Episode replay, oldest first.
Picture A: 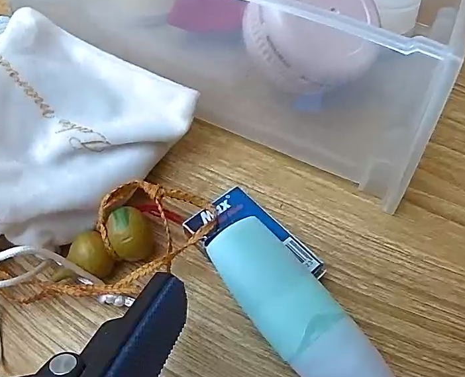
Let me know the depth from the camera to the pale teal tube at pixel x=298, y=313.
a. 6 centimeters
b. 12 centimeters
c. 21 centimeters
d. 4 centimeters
b. 12 centimeters

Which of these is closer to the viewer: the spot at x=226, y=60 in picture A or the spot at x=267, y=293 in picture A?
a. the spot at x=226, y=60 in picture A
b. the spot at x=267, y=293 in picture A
b. the spot at x=267, y=293 in picture A

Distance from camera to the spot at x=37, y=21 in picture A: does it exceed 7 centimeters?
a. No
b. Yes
b. Yes

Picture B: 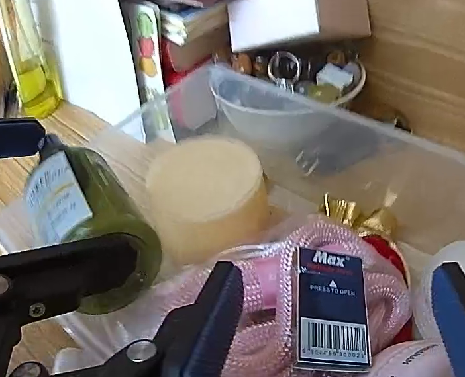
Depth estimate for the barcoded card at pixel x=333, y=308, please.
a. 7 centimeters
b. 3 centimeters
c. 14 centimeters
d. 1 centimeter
c. 14 centimeters

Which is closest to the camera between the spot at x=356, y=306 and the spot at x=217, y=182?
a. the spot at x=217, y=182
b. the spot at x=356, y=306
b. the spot at x=356, y=306

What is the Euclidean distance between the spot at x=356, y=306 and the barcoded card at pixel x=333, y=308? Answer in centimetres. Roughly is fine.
1 centimeter

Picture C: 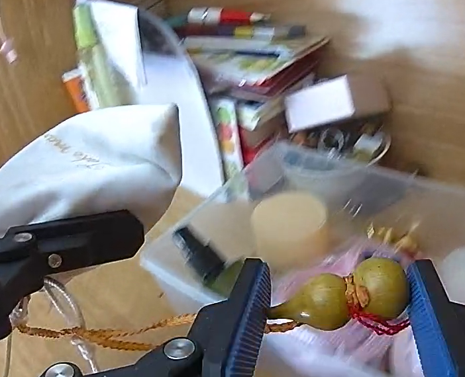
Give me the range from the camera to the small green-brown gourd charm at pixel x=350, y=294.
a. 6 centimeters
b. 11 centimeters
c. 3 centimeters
b. 11 centimeters

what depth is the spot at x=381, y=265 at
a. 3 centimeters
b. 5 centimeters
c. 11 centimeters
c. 11 centimeters

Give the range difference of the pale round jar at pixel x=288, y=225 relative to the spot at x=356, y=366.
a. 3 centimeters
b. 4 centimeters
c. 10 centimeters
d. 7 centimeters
c. 10 centimeters

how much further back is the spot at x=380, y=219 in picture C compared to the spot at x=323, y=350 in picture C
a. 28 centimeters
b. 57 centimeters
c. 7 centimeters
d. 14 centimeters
d. 14 centimeters

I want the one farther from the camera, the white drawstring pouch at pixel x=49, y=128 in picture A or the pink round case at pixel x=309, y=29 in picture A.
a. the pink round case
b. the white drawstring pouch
b. the white drawstring pouch

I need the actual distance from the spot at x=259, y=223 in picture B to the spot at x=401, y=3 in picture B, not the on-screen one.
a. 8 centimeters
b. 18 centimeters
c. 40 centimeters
b. 18 centimeters

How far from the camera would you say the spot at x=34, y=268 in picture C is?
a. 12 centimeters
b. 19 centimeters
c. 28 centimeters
a. 12 centimeters

